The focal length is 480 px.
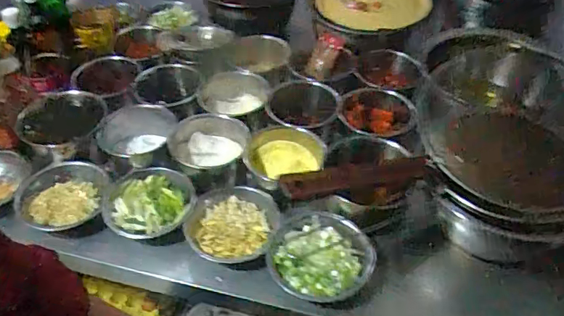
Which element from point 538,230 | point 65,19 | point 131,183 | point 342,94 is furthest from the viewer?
point 65,19

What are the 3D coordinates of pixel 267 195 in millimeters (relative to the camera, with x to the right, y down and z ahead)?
(-28, 71, 903)

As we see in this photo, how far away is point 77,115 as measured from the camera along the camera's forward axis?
1029mm

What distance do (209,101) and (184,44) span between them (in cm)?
15.0

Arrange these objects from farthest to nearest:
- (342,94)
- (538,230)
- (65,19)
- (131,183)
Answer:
(65,19) > (342,94) > (131,183) > (538,230)

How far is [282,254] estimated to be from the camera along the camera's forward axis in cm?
81.1

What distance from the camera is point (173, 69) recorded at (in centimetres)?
114.0

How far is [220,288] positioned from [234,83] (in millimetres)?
484

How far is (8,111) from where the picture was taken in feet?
3.20

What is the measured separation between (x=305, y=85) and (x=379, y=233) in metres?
0.40

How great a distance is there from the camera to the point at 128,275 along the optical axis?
2.737ft

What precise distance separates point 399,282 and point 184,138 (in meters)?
0.52

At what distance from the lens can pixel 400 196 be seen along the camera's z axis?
0.81 m

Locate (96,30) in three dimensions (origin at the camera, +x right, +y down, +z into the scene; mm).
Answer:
(-472, -326, 1193)

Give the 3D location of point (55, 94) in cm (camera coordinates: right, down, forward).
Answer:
(-49.8, -14.0, 103.1)

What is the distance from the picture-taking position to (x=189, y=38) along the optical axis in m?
1.12

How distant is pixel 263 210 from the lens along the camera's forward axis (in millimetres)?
895

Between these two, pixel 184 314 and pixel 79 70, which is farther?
pixel 79 70

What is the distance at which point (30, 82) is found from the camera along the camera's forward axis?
3.409 ft

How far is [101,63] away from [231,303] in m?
0.70

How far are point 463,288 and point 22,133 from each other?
0.90 metres

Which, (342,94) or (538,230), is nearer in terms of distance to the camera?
(538,230)
